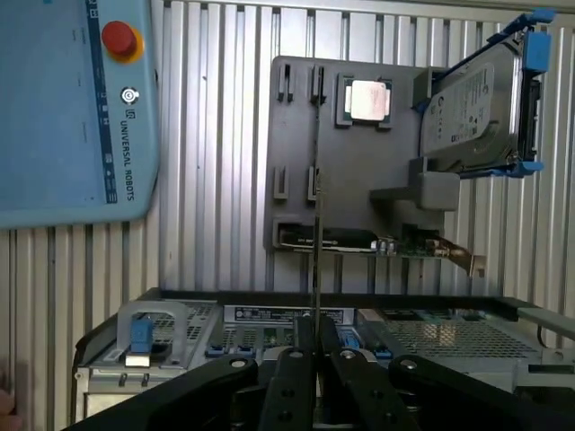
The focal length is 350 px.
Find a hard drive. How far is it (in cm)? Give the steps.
Position in the image: (478, 127)
Opposite edges: (480, 51), (480, 170)
Apparent span = 170 - 51 = 119 px
Actual span ≈ 10.2 cm
Depth = focal length × actual span / apparent span = 350 × 10.2 / 119 = 30.0 cm
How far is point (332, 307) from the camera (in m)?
0.39
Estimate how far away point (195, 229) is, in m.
0.40
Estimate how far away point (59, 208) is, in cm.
35.4
